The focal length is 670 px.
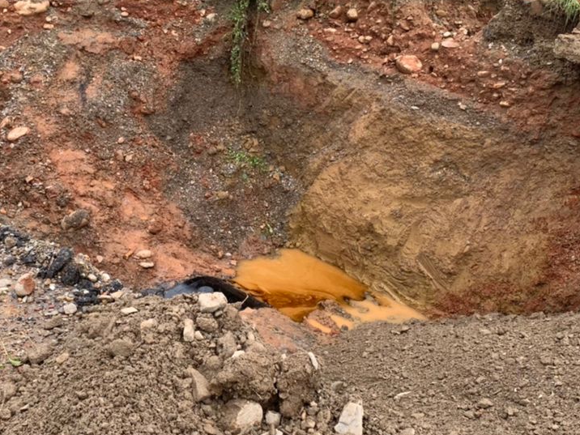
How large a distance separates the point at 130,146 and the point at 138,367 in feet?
13.0

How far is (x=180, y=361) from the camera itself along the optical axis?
338 centimetres

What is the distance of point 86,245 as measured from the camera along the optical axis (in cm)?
615

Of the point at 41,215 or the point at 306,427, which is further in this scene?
the point at 41,215

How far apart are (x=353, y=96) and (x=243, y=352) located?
12.7ft

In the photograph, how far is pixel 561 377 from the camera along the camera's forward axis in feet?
14.0

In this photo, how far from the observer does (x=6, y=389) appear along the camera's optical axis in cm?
345

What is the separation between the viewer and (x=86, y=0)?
6.99 metres

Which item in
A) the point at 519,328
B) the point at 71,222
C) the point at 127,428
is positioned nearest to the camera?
the point at 127,428

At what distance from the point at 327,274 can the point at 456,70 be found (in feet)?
7.75

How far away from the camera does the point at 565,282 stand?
19.6 feet

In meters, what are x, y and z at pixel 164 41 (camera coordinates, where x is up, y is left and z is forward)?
(1.89, 1.35, 7.15)

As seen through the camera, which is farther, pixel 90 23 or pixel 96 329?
pixel 90 23

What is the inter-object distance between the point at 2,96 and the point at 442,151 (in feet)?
14.2

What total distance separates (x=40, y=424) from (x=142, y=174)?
395 cm

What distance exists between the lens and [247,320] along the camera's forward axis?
5315mm

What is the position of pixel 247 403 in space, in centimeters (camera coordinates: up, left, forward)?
(-91, 21, 327)

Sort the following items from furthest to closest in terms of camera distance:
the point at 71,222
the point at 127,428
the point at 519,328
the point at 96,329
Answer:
1. the point at 71,222
2. the point at 519,328
3. the point at 96,329
4. the point at 127,428

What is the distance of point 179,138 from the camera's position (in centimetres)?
720

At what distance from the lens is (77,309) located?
413 cm

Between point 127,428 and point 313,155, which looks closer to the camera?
point 127,428

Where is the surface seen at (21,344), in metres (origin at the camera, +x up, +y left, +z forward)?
(-0.74, 1.56, 3.79)

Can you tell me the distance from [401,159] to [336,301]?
1509 millimetres
